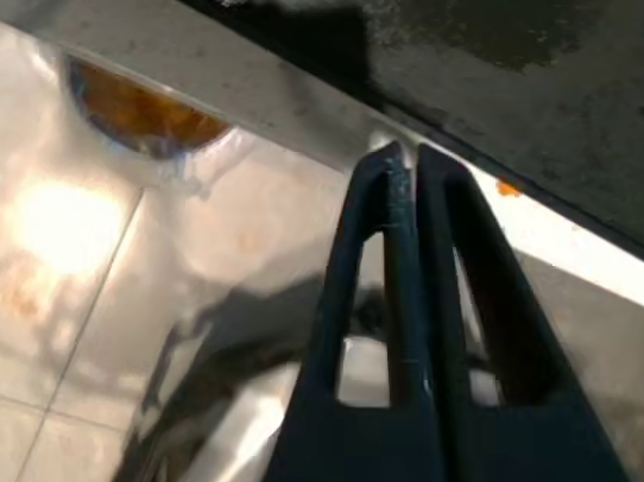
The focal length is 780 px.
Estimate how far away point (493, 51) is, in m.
0.274
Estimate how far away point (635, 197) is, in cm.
30.4
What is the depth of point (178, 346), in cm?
116.0
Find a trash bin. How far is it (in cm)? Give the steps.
Location: (140, 116)
Edges: (72, 101), (226, 171)
Apparent span = sqrt((226 - 72)^2 + (171 - 101)^2) = 169 px
Real span: about 17.3 cm
Depth = focal length * real span / apparent span = 780 * 17.3 / 169 = 79.8 cm
